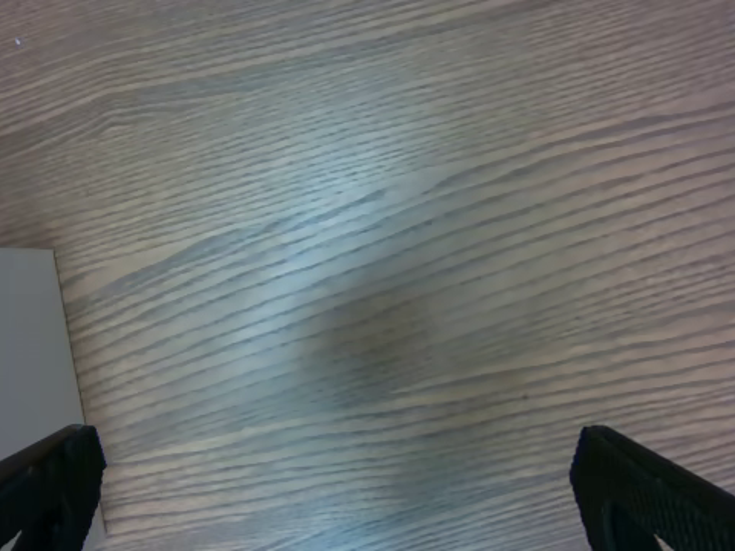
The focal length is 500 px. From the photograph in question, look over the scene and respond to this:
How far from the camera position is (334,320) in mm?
302

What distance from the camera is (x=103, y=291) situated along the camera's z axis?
29.7cm

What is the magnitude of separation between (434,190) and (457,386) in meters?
0.12

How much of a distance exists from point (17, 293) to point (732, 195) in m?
0.41

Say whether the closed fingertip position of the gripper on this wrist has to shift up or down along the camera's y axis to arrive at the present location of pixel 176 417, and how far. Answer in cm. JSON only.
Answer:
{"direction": "down", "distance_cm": 5.4}

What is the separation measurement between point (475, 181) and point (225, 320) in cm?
17.3

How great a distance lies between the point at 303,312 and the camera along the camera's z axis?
30.1 cm

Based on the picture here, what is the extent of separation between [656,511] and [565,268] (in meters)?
0.25

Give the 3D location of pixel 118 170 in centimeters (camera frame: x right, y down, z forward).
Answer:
(-15.4, -6.5, 29.5)

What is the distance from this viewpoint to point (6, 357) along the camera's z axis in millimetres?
240

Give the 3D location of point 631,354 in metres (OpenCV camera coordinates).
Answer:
(0.157, 0.047, 0.307)

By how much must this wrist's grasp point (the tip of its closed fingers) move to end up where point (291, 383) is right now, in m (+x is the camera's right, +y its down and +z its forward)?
(-0.039, 0.032, 0.207)

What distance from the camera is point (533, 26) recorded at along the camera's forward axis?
0.983 ft

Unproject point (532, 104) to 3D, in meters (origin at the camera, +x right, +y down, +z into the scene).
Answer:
(0.097, -0.101, 0.301)

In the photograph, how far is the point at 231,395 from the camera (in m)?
0.30

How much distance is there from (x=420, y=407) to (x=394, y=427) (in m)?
0.02

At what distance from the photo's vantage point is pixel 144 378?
0.982ft

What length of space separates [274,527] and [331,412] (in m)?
0.08

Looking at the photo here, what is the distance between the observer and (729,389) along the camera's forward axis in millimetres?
310

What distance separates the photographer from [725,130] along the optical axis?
0.999ft

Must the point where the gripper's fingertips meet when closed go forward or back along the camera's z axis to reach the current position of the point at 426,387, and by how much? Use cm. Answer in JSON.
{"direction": "forward", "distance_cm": 21.0}

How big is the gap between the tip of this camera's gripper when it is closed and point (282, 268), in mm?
213
